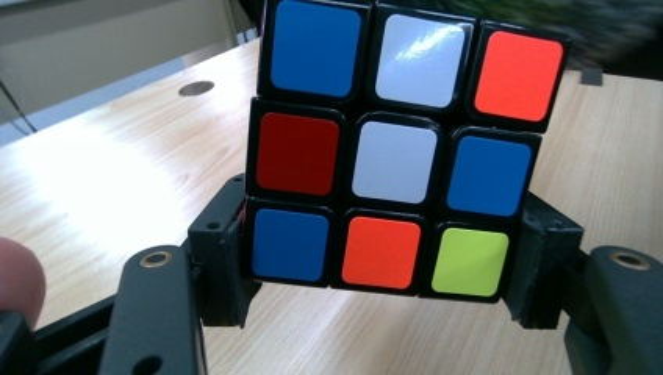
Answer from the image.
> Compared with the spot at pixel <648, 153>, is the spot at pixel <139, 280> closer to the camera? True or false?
True
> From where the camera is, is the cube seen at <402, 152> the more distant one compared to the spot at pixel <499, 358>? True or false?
False
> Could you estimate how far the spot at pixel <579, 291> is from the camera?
0.069 m
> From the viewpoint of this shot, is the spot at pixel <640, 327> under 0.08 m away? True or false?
True
